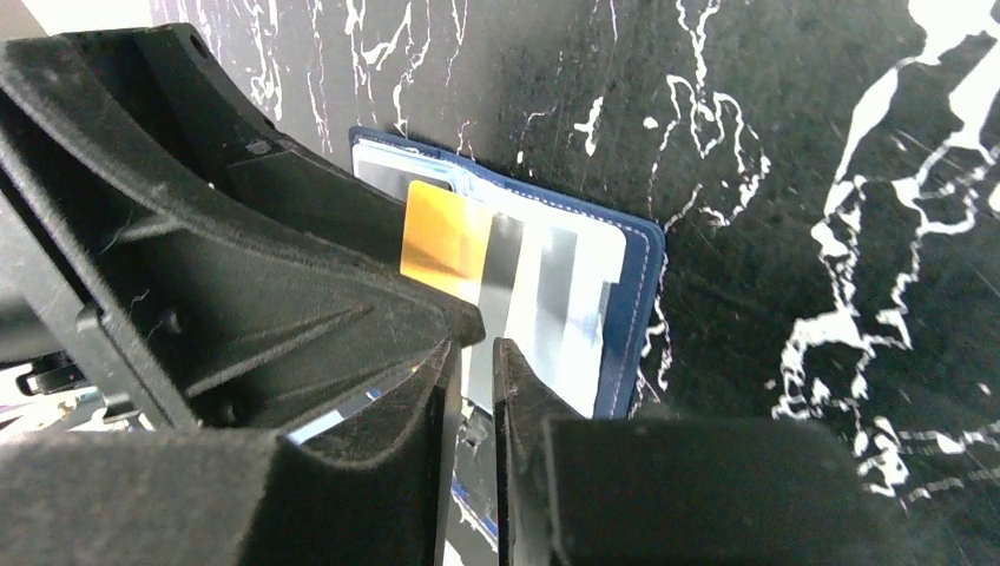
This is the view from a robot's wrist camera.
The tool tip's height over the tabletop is 4.3 cm.
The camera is 12.4 cm above the tabletop.
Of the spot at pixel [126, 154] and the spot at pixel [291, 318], the spot at pixel [126, 154] is higher.
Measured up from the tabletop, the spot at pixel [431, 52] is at 0.0 cm.
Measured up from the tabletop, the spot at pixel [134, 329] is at 11.7 cm.
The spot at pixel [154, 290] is 11.0 cm above the tabletop.
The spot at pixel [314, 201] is 5.2 cm above the tabletop.
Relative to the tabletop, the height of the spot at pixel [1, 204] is 13.0 cm.
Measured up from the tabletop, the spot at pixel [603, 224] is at 0.0 cm.
